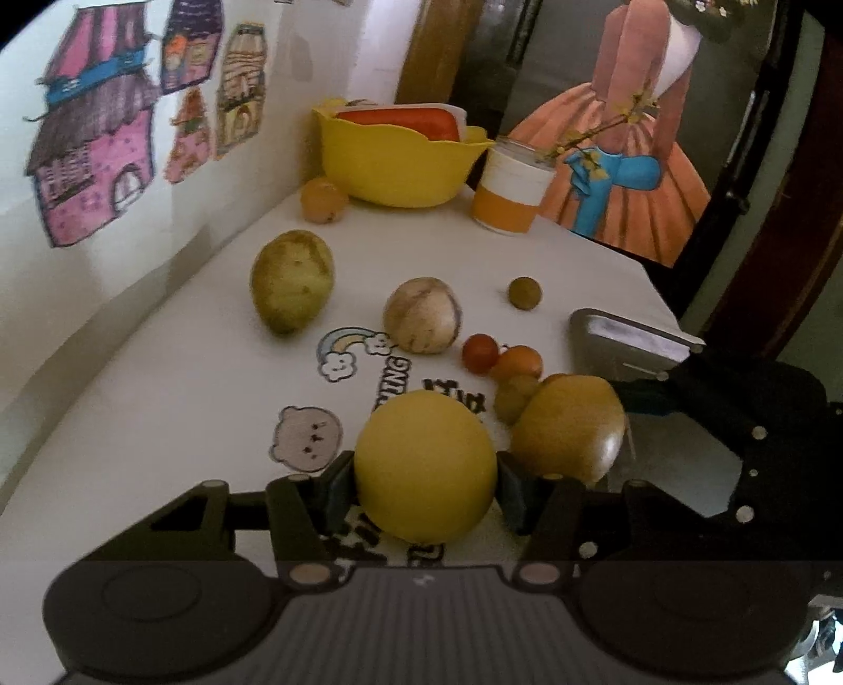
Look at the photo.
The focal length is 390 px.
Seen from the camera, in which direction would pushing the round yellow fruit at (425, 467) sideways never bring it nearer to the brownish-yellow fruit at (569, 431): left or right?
left
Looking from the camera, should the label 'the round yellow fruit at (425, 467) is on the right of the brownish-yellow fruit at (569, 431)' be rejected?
yes
